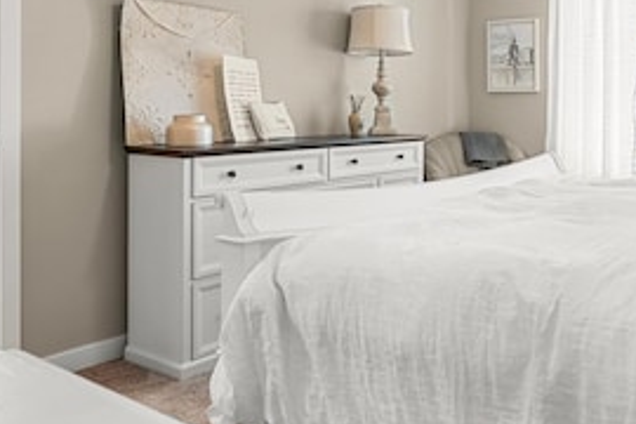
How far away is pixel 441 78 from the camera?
16.2ft

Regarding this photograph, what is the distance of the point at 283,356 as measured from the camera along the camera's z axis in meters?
1.97

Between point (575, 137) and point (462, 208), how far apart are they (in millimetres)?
2437

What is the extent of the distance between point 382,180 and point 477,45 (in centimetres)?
172

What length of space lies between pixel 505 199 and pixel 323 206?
661 mm

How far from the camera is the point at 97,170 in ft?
10.8

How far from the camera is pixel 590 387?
1388 mm

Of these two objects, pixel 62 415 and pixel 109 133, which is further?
pixel 109 133

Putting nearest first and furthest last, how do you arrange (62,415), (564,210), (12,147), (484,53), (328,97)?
(62,415)
(564,210)
(12,147)
(328,97)
(484,53)

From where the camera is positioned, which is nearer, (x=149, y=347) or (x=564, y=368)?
(x=564, y=368)

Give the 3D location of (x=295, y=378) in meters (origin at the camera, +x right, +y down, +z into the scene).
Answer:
(-0.04, 0.43, 1.97)

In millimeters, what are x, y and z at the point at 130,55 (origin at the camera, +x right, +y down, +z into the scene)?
(-790, -699, 3281)

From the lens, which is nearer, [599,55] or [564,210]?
[564,210]

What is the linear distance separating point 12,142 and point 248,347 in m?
1.50

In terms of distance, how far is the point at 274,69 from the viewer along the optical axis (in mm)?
3920

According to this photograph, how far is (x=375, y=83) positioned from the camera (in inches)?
170

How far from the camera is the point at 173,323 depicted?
10.4ft

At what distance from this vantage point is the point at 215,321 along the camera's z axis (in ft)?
10.6

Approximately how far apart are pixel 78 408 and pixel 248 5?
322 cm

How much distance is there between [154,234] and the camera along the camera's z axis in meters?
3.23

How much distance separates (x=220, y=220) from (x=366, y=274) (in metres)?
1.47

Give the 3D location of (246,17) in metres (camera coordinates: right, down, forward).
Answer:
(-0.36, -1.02, 3.74)

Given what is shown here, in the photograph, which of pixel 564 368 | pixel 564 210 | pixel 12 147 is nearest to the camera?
pixel 564 368
